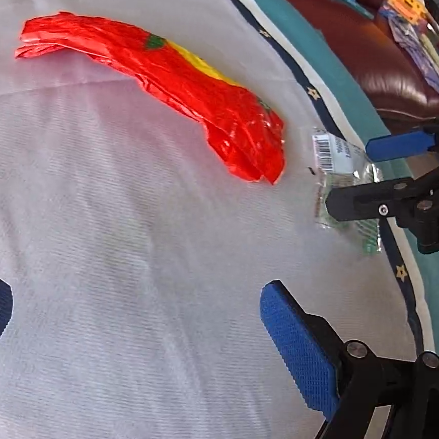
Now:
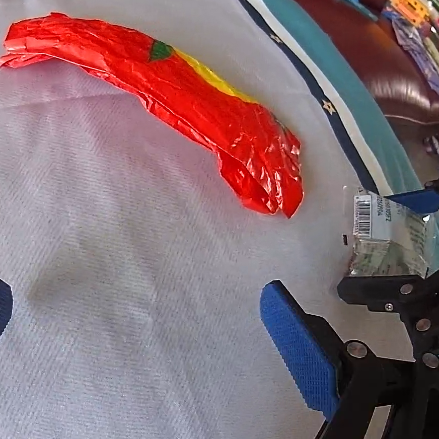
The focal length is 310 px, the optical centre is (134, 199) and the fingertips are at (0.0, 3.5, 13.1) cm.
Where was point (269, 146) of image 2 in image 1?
[250, 120]
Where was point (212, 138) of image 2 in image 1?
[199, 112]
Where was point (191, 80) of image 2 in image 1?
[180, 65]
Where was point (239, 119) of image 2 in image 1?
[224, 98]
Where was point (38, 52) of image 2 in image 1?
[50, 43]
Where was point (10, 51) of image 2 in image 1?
[26, 43]
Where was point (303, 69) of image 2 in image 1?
[289, 59]
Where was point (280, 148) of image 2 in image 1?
[262, 123]
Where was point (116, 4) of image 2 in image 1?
[116, 4]
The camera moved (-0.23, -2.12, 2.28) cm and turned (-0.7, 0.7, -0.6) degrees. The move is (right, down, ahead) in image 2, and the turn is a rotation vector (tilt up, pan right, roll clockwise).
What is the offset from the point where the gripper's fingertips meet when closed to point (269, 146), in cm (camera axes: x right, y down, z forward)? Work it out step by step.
Same point in image 1: (250, 120)
Lens distortion: too large to triangulate
Estimated depth ≈ 15.3 cm
Right of the camera ≈ 7.2 cm
Down from the camera ≈ -2.9 cm
From the fingertips = (right, down, depth) − fingertips = (7.2, -2.9, 15.3) − (0.0, 3.5, 13.1) = (7.2, -6.4, 2.2) cm
If I closed now, would that point be between the fingertips? no
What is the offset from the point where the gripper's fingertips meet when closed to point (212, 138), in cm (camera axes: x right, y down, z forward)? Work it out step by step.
Same point in image 1: (199, 112)
Lens distortion: too large to triangulate
Estimated depth ≈ 13.8 cm
Right of the camera ≈ 3.6 cm
Down from the camera ≈ -2.8 cm
From the fingertips = (right, down, depth) − fingertips = (3.6, -2.8, 13.8) − (0.0, 3.5, 13.1) = (3.6, -6.3, 0.7) cm
If I closed now, would that point be between the fingertips? no
